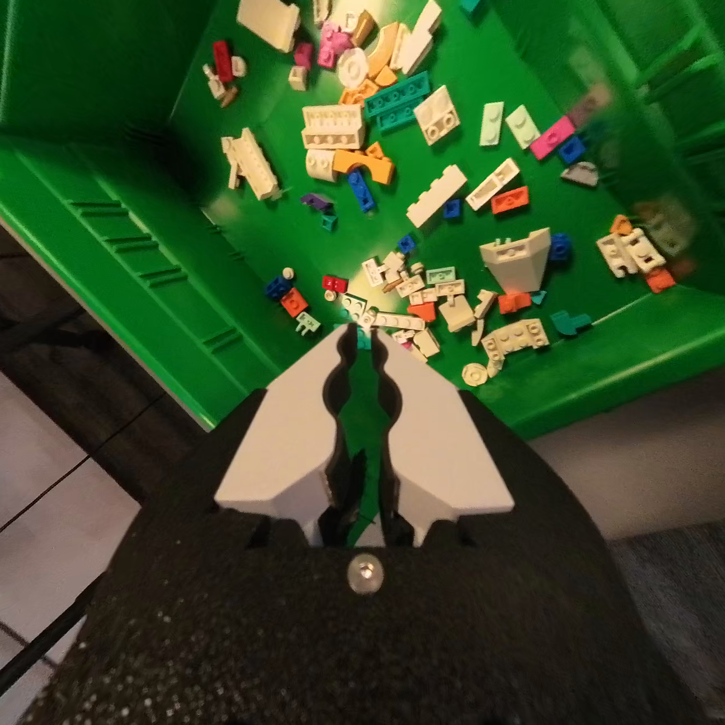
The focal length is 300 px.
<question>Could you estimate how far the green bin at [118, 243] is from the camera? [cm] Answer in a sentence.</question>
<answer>The z-distance from the camera to the green bin at [118, 243] is 16.2 centimetres.</answer>
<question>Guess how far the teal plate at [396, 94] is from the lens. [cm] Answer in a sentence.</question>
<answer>Along the camera's viewing axis, the teal plate at [396, 94] is 14.8 centimetres out.</answer>
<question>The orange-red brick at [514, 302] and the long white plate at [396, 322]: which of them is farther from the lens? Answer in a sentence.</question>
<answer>Between the orange-red brick at [514, 302] and the long white plate at [396, 322], the greater distance from the camera belongs to the long white plate.</answer>
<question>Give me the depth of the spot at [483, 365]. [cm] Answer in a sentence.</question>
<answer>The spot at [483, 365] lies at roughly 19.8 centimetres from the camera.</answer>
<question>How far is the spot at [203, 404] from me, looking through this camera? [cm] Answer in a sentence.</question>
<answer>Looking through the camera, the spot at [203, 404] is about 15.4 centimetres away.</answer>
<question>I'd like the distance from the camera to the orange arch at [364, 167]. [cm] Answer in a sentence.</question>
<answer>Relative to the camera, the orange arch at [364, 167] sits at a depth of 17.0 centimetres.</answer>
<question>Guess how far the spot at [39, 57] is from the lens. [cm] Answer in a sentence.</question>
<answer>The camera depth at the spot at [39, 57] is 13.5 centimetres.</answer>
